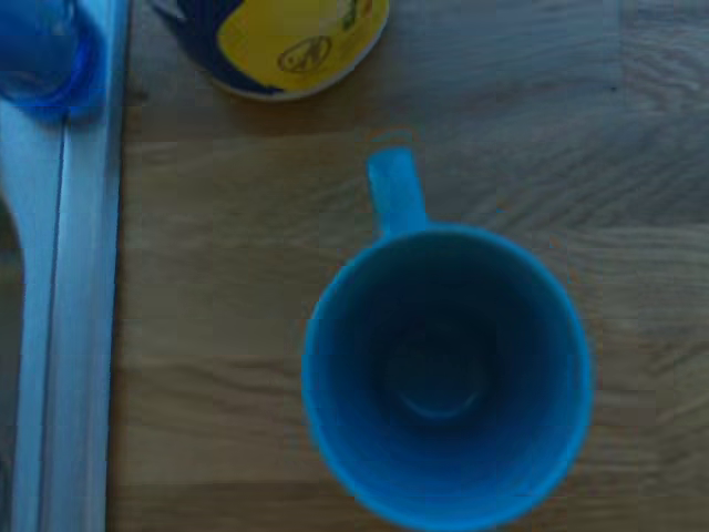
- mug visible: Yes
